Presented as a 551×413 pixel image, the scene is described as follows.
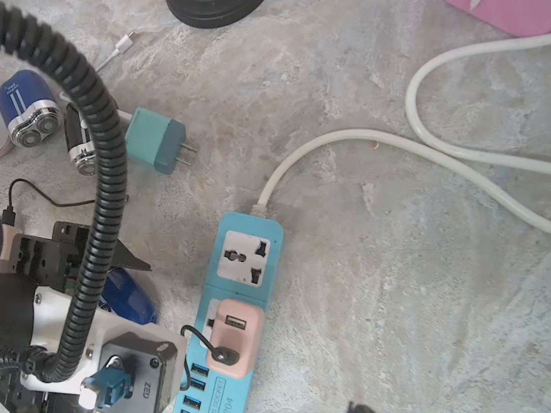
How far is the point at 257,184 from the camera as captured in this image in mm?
305

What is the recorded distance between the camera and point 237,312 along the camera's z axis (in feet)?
0.68

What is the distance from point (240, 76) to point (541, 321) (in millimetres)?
282

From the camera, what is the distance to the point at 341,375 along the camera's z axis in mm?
268

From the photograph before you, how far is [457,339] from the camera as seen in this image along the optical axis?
0.27 metres

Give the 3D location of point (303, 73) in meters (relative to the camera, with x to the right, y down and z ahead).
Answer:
(0.021, -0.110, 0.328)

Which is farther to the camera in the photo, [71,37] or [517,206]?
[71,37]

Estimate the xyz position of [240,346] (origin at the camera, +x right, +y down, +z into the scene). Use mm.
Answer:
(-22, 77, 201)

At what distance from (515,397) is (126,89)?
0.39 meters

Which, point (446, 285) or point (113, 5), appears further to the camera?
point (113, 5)

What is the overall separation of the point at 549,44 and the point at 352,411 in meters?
0.33

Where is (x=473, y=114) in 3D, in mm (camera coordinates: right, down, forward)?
(144, -64, 312)

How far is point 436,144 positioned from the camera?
0.30 meters

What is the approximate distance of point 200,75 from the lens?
33.3cm

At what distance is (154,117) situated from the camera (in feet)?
0.95

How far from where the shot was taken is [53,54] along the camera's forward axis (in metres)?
0.08

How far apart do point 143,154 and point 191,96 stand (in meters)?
0.08

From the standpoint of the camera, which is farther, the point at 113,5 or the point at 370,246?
the point at 113,5

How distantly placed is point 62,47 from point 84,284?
0.235 feet

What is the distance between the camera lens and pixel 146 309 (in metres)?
0.26

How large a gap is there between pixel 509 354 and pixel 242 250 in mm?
188
